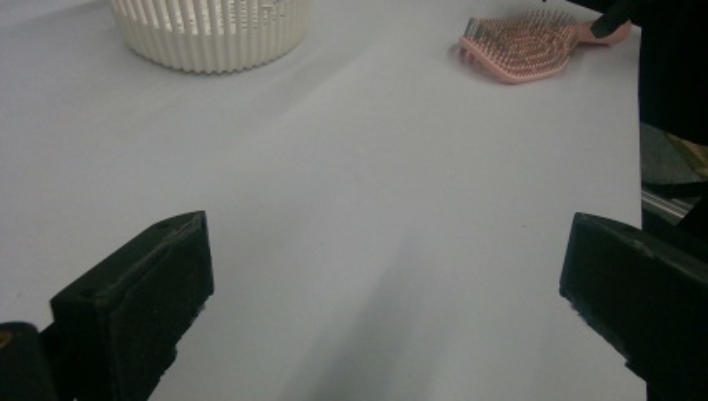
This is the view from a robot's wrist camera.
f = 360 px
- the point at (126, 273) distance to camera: 6.2 cm.
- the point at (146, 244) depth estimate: 7.2 cm.
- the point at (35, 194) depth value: 17.9 cm.
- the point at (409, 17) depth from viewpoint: 37.5 cm.
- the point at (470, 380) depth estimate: 15.7 cm.
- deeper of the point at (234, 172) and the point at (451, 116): The point at (451, 116).
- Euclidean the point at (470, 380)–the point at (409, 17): 34.6 cm.
